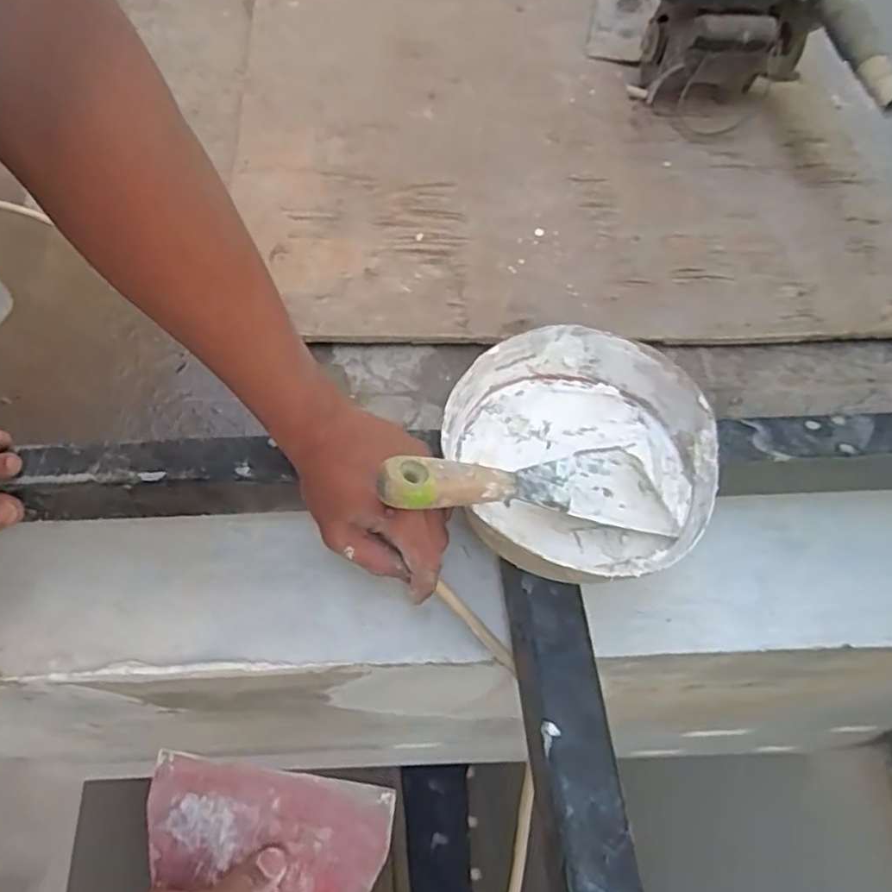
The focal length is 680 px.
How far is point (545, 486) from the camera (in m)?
0.42
